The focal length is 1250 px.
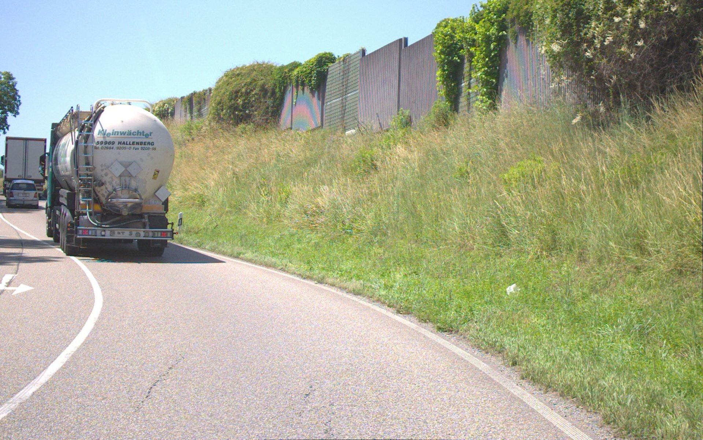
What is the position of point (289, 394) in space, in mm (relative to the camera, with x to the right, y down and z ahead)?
(-461, 1370, 9672)

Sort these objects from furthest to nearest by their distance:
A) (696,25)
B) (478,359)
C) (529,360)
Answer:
(696,25) > (478,359) > (529,360)

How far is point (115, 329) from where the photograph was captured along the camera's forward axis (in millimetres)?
14296

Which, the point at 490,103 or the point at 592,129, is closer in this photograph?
the point at 592,129

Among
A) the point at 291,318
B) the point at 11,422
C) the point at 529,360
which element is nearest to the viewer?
the point at 11,422

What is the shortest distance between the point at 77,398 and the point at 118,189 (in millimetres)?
20600

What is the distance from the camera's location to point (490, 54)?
120 feet

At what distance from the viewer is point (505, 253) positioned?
21061 millimetres

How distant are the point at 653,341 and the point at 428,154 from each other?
20.4m

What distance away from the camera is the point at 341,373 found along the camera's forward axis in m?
11.0

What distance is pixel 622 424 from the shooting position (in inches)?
320

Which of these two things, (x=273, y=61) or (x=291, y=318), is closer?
(x=291, y=318)

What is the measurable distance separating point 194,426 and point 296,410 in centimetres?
90

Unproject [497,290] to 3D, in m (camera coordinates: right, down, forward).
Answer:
(2.14, 1.07, 18.15)

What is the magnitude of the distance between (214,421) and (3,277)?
14879 mm

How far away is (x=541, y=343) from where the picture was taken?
474 inches

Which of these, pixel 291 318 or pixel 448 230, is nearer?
pixel 291 318

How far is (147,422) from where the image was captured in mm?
8361

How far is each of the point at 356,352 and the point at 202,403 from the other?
3.32 meters

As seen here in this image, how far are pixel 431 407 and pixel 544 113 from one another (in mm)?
21235

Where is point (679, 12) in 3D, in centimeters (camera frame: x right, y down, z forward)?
(558, -340, 2119)

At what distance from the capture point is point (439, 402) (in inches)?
367

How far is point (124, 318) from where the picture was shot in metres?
15.7
